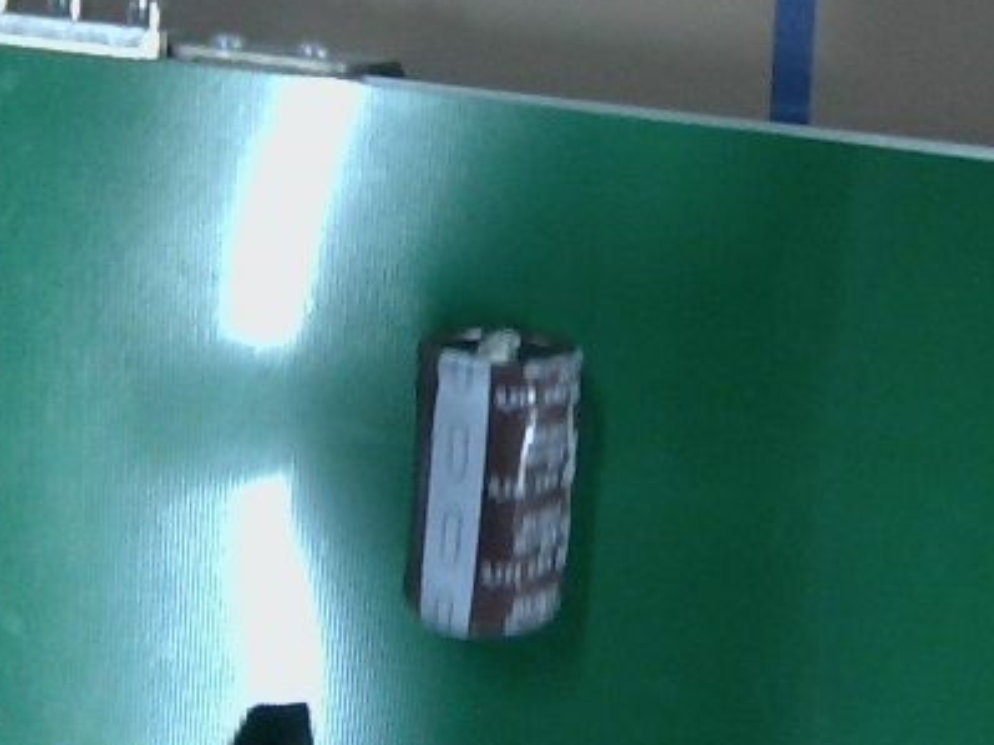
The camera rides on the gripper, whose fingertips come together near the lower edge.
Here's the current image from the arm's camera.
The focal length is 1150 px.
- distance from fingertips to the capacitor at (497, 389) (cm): 7.1
